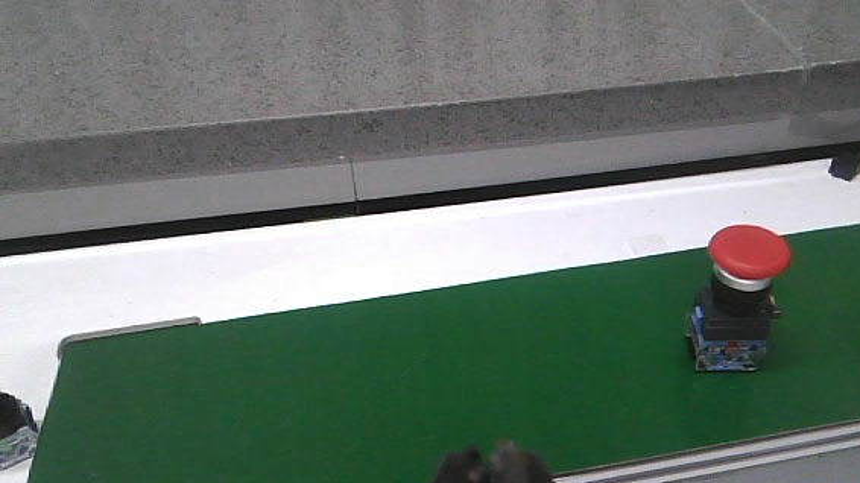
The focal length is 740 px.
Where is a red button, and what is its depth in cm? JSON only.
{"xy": [748, 251], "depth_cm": 35.7}
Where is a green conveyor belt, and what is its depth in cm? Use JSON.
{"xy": [187, 436], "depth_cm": 37.5}
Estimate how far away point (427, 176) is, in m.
0.615
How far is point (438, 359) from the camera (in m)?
0.411
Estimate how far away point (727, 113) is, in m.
0.610
